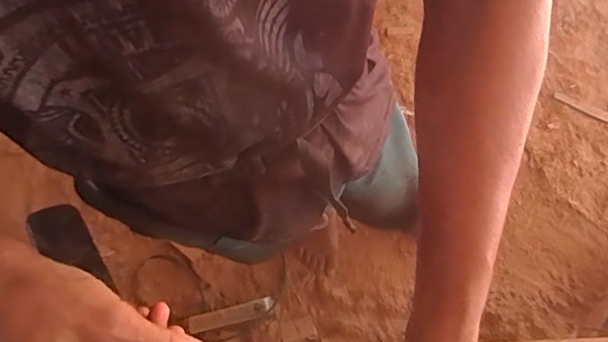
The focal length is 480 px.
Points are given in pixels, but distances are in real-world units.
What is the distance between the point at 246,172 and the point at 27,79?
0.163 metres

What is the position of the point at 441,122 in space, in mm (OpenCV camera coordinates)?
(90, -32, 303)

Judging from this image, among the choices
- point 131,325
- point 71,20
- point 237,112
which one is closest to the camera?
point 71,20

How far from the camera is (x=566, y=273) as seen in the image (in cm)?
112.7

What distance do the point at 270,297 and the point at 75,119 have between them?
3.288 feet

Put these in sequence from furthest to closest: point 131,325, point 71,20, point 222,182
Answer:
point 222,182
point 131,325
point 71,20

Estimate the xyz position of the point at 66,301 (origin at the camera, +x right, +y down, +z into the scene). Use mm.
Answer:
(-136, 76, 301)

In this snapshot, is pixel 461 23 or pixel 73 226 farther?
pixel 73 226

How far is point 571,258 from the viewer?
3.706 feet

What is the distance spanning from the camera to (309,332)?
1.189 m

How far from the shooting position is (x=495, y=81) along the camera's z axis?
27.7 centimetres

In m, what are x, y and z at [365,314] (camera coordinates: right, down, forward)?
(0.159, 0.357, 1.183)

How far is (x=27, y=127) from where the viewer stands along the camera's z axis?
328 mm

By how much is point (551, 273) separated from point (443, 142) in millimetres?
1041

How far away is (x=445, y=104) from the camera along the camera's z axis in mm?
301

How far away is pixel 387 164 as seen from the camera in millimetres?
605

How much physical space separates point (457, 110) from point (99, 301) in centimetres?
24.7

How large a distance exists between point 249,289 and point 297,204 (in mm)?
874

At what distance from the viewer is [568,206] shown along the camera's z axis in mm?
1161

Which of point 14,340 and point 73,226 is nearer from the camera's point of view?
point 14,340

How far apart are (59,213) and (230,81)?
0.232 metres

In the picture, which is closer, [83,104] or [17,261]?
[83,104]

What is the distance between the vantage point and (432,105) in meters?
0.315
